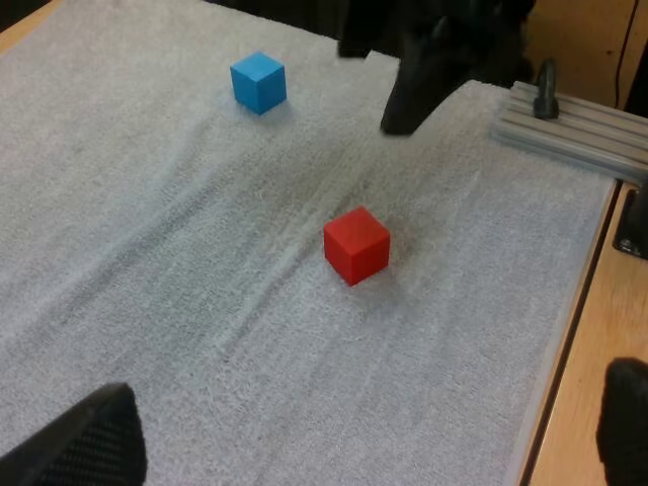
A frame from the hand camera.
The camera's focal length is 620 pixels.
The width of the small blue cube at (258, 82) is 0.06m.
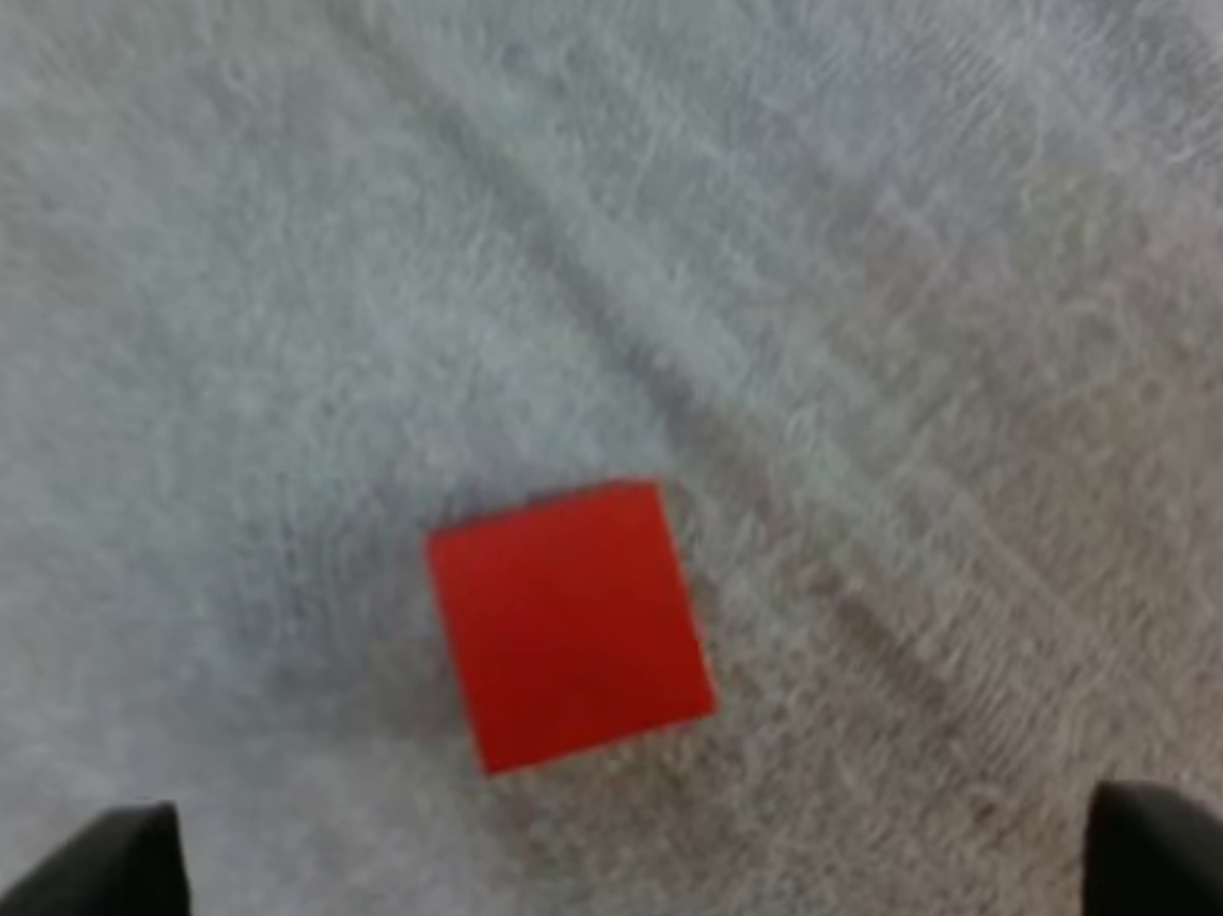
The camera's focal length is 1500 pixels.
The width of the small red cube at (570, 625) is 0.04m.
